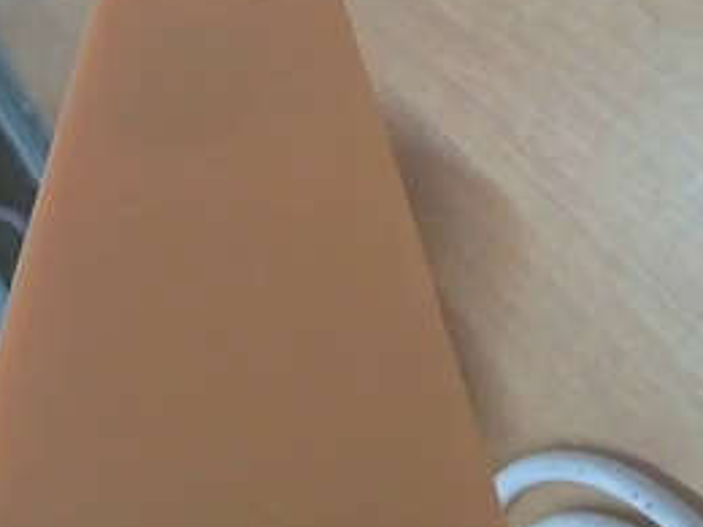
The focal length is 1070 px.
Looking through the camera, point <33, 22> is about 49.3 cm away.
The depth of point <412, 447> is 6.7 cm.
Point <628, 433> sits 25.1 cm from the camera.
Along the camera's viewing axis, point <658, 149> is 22.6 cm out.
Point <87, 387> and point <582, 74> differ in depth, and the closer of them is point <87, 387>.
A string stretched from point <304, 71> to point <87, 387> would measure 5.4 cm.
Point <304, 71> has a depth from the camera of 11.2 cm.
